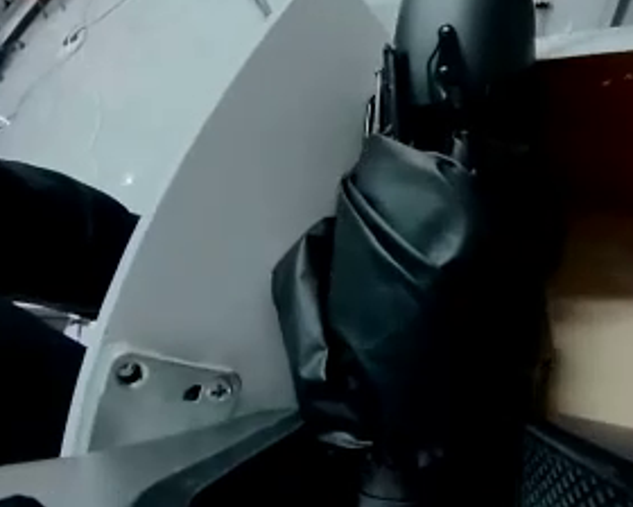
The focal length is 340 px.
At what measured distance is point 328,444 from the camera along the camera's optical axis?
0.279 feet

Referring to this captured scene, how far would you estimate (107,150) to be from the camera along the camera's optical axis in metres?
1.23

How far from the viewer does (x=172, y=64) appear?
49.13 inches

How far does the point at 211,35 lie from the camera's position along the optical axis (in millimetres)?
1220

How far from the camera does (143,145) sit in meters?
1.15

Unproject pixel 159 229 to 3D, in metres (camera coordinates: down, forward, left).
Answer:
(-0.006, 0.090, 0.041)

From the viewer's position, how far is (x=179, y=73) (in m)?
1.21

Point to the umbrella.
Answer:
(421, 275)

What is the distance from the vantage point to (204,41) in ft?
4.01

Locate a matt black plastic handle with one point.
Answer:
(466, 35)

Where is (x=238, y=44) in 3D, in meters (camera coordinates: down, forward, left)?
(-0.738, 1.134, 0.309)

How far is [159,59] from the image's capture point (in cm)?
130.0
